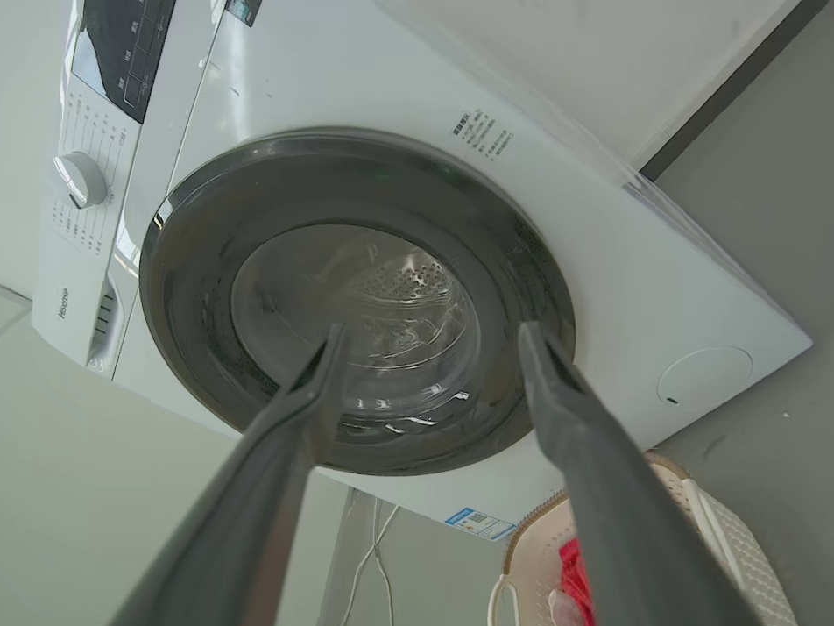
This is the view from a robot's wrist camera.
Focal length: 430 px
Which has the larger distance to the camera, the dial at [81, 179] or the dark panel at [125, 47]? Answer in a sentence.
Comparing the dial at [81, 179] with the dark panel at [125, 47], the object at greater depth is the dial.
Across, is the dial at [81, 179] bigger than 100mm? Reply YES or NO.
NO
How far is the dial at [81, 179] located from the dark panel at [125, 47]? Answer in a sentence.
The dial at [81, 179] and the dark panel at [125, 47] are 142mm apart.
